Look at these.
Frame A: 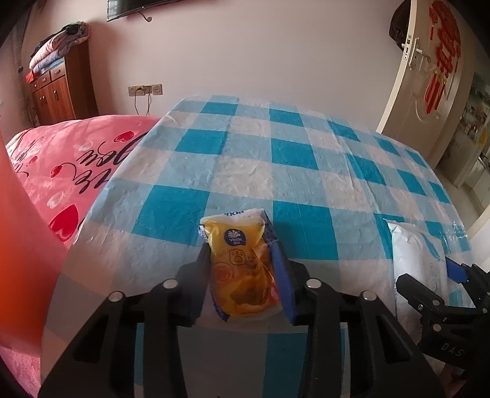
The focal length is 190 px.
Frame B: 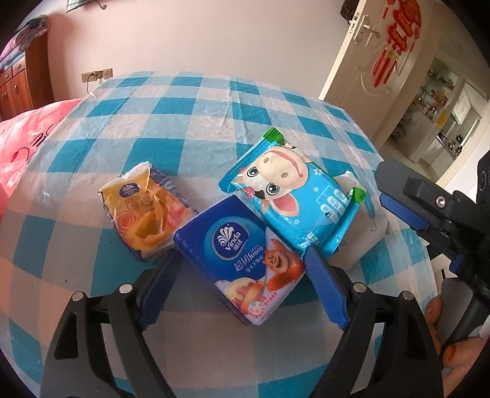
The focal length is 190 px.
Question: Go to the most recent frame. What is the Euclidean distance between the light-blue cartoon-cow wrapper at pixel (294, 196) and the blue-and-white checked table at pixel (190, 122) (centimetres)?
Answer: 16.1 cm

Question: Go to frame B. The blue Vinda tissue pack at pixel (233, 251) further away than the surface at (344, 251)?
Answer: No

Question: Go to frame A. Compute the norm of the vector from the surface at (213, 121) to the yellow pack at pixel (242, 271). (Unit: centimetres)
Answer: 22.4 cm

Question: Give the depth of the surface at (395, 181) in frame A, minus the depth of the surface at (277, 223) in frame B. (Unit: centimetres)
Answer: 9.7 cm

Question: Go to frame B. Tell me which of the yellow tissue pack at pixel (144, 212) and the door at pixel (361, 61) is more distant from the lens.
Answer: The door

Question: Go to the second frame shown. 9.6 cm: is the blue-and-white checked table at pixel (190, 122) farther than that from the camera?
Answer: Yes

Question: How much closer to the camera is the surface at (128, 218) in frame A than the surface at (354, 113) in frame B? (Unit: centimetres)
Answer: 88.5 cm

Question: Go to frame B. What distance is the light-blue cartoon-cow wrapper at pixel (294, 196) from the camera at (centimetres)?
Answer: 12.4 cm

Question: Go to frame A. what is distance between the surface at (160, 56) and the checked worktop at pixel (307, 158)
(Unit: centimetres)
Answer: 143.0 cm

